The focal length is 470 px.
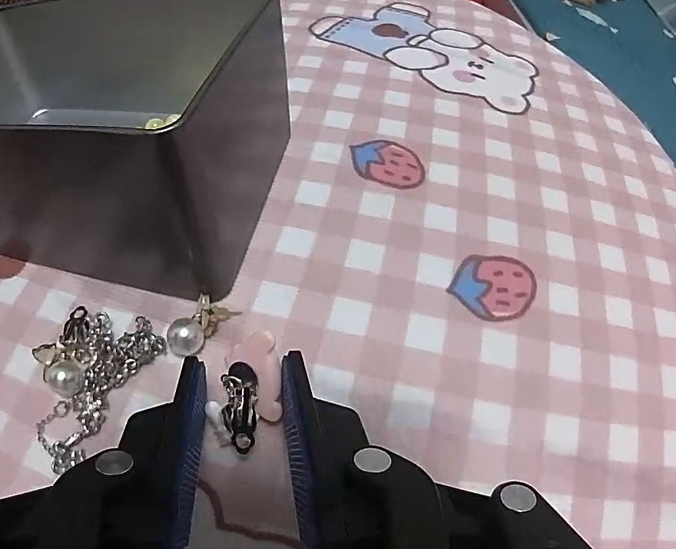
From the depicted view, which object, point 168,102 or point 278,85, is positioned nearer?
point 278,85

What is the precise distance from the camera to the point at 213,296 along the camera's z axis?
14.7 centimetres

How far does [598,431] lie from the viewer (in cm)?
12.8

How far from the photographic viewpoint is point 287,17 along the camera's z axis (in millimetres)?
271

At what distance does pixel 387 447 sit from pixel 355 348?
3.2 centimetres

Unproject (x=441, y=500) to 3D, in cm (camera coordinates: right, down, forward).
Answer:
(2.0, 4.0, 7.8)

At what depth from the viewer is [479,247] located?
16.7cm

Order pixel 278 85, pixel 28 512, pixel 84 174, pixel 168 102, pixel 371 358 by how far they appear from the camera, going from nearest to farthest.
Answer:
pixel 28 512
pixel 84 174
pixel 371 358
pixel 278 85
pixel 168 102

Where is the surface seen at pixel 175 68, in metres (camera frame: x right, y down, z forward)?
(-0.067, -0.089, 0.182)

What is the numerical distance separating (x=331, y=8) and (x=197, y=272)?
0.229 m

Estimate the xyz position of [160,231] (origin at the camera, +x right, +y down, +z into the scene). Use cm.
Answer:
(-4.8, -1.2, 12.2)

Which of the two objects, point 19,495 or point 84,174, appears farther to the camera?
point 84,174

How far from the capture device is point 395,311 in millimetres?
151

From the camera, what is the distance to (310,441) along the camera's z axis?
0.089 meters

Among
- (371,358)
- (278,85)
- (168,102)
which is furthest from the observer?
(168,102)

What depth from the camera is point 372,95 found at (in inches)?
8.60

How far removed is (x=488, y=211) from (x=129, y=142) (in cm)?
13.3

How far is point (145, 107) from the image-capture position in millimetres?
203

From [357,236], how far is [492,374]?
0.218 feet

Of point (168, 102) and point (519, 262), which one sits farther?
point (168, 102)

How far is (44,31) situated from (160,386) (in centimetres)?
17.1

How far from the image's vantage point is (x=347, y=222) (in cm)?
17.1

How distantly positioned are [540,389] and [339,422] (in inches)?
2.96
